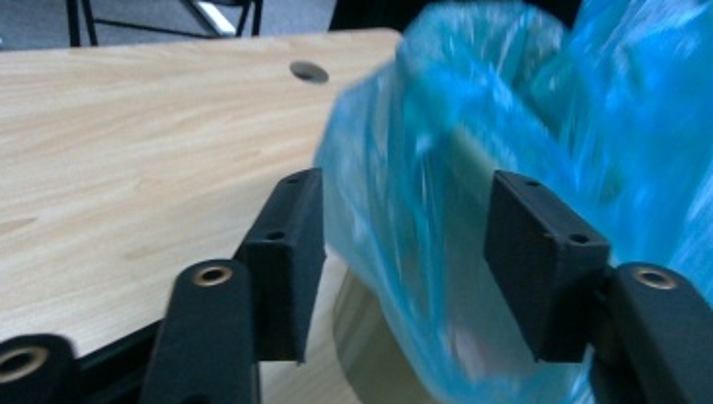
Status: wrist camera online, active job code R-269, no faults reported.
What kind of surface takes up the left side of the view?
It is a table top with a light wood-grain finish.
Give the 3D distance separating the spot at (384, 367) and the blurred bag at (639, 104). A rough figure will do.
7 inches
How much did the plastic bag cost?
Can't tell from the photo.
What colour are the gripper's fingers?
The gripper's fingers are black.
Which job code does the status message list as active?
R-269
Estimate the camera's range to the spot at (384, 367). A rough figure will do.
10 inches
